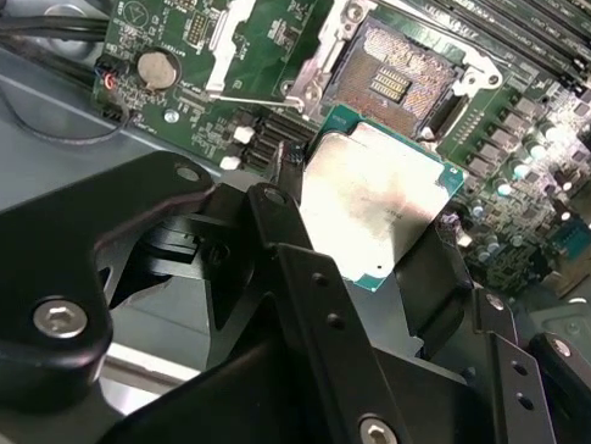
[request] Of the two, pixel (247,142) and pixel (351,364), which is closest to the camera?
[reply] pixel (351,364)
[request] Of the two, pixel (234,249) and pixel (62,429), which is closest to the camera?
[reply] pixel (62,429)
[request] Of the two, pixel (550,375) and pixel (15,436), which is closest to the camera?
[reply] pixel (15,436)
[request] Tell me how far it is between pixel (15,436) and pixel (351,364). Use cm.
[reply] ~4.5 cm
